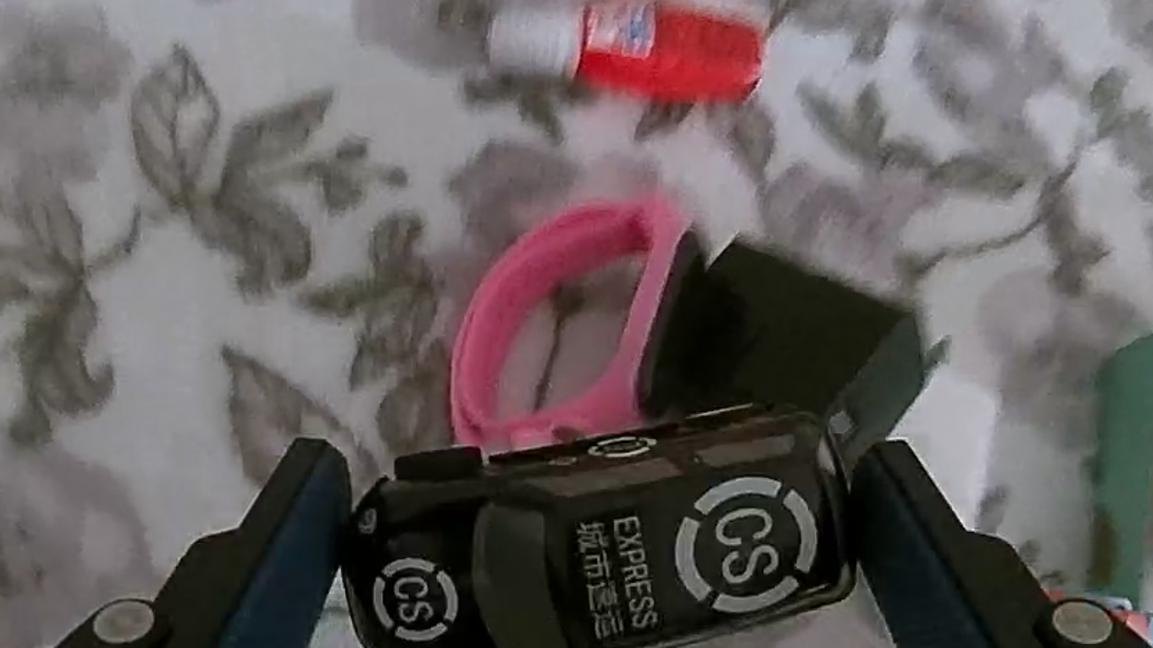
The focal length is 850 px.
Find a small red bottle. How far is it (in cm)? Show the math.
Location: (632, 46)
Opposite edges: (493, 18), (760, 68)
Size in the image = √((760 − 493)² + (68 − 18)²) = 272 px
True size ≈ 7.4 cm
Depth = focal length × true size ÷ size in the image = 850 × 7.4 ÷ 272 = 23.1 cm
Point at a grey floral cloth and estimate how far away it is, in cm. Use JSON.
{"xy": [0, 122], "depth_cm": 19.2}
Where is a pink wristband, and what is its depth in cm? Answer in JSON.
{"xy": [593, 234], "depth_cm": 19.3}
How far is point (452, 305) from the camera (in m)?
0.200
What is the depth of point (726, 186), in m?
0.230
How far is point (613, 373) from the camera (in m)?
0.164
